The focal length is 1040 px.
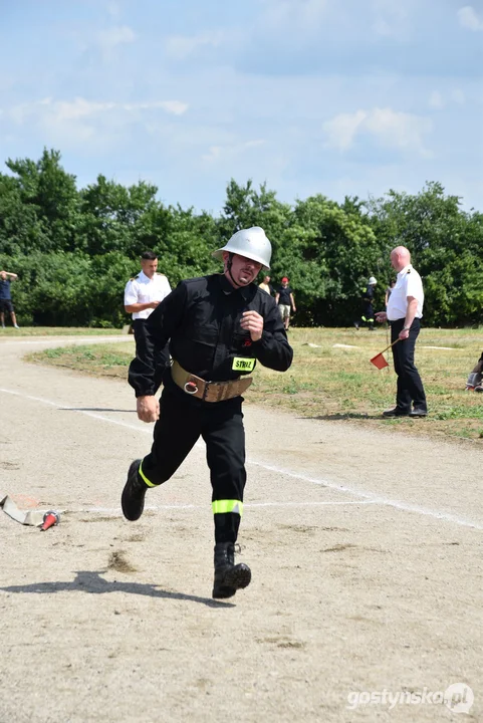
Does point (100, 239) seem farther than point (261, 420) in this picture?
Yes

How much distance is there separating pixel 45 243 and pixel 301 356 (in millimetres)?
37716

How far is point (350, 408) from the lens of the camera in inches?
589

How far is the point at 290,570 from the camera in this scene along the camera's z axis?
19.1ft

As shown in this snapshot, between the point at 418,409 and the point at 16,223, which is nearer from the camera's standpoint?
the point at 418,409

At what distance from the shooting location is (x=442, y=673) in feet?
13.6

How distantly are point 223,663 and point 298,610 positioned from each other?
84cm

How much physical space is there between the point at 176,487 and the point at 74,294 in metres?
45.0

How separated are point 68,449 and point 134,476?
4.50 metres

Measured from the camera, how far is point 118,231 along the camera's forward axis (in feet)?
197

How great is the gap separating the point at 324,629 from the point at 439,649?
0.54 meters

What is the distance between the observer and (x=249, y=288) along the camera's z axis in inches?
229

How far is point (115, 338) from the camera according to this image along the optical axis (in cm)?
3541

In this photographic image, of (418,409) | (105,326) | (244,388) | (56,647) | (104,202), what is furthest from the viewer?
(104,202)

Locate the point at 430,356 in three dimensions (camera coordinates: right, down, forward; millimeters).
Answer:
(4765, -114, 26344)

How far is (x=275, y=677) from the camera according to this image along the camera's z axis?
4109mm

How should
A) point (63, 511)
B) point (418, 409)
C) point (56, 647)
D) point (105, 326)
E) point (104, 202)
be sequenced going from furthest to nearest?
1. point (104, 202)
2. point (105, 326)
3. point (418, 409)
4. point (63, 511)
5. point (56, 647)

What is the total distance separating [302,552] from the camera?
20.6 feet

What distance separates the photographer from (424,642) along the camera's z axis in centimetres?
455

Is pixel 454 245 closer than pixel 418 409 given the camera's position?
No

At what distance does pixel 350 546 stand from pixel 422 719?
2.72 metres

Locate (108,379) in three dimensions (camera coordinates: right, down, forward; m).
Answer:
(-2.53, 0.34, 19.91)

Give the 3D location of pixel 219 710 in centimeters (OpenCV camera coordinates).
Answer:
(-8, 126, 378)
